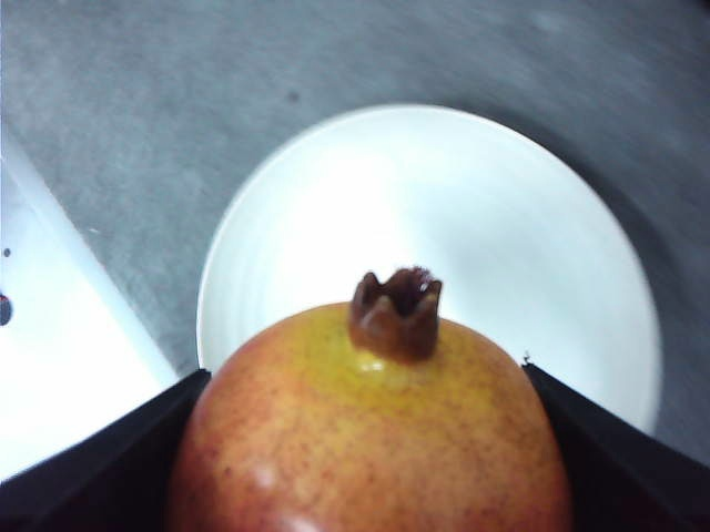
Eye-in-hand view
* **camera-to-point at (363,52) distance (millimetres):** 243
* **depth reading for the point at (374,57) (millimetres):** 241
* **the point at (405,131) distance from viewpoint (millimetres):** 226
* **camera-to-point at (642,370) distance (millimetres):** 196
* **depth reading for the point at (77,508) (millimetres):** 71
